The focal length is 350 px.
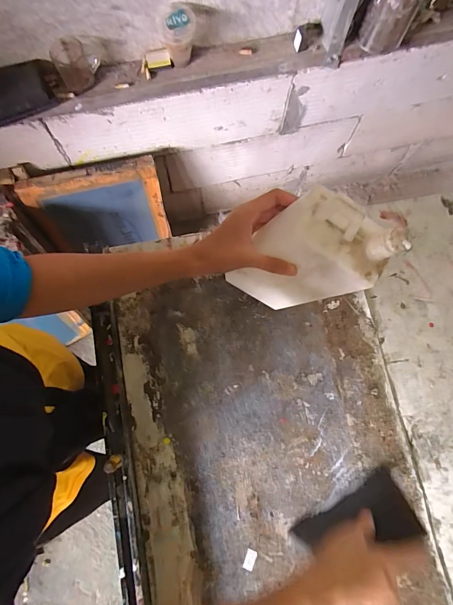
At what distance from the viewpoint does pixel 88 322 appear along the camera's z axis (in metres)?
1.223

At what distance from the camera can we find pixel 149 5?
681mm

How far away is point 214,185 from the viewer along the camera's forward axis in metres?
1.200

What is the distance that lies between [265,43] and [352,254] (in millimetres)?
745

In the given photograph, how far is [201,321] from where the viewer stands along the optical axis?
50.5 centimetres

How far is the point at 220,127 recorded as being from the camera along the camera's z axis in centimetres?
94.1

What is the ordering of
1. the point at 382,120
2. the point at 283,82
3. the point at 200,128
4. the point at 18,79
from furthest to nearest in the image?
the point at 382,120, the point at 200,128, the point at 283,82, the point at 18,79

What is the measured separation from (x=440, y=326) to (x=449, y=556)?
0.296 metres

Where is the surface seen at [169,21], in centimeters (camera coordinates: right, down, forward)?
(-11.6, -55.7, 68.6)

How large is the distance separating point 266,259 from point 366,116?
93.8cm

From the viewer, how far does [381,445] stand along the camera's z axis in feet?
1.551

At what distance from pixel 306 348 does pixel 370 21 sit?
2.428 feet

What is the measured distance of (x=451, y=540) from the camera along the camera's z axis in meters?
0.450

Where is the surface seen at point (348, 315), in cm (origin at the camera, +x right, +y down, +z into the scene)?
(17.8, 1.8, 51.3)

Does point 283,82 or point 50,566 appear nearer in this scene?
point 283,82

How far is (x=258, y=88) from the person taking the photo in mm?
843

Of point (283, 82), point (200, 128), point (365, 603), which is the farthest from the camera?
point (200, 128)

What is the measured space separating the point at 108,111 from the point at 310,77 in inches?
19.49

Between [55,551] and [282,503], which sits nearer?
[282,503]

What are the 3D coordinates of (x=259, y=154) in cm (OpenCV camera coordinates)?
(10.2, -46.5, 109.5)

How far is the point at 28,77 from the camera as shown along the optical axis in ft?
2.410

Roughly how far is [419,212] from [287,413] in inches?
14.76

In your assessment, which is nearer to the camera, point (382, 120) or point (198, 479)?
point (198, 479)
